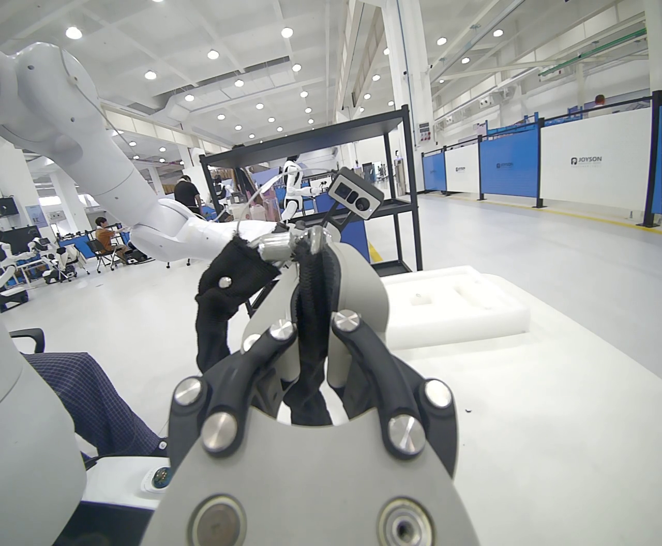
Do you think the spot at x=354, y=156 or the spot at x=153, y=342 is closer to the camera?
The spot at x=153, y=342 sits closer.
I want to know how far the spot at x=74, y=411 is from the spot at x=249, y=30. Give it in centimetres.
Approximately 514cm.
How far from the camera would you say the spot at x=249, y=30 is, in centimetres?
366cm or so.
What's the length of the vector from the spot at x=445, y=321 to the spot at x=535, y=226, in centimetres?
That's roughly 305cm.
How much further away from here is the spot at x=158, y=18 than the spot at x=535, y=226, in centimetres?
Roughly 51cm farther from the camera.
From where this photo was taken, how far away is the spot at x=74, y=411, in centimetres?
Roughly 72cm.
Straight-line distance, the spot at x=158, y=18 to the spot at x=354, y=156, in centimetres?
360cm or so.
